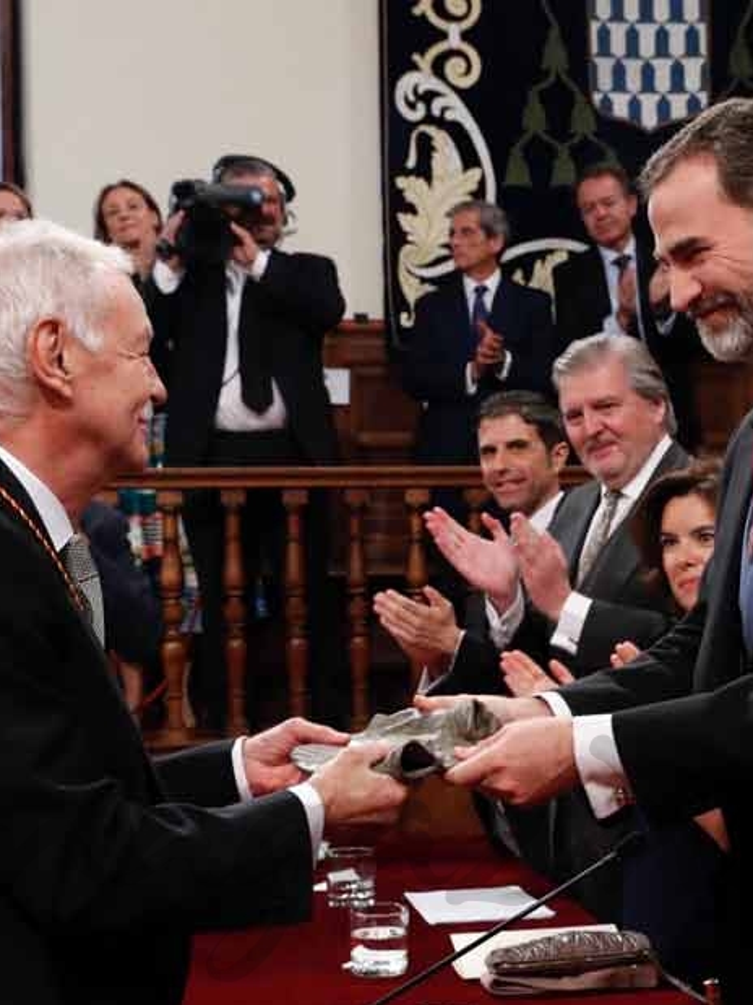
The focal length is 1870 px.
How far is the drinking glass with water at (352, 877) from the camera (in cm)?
291.4
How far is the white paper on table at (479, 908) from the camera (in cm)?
290.4
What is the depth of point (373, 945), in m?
2.53
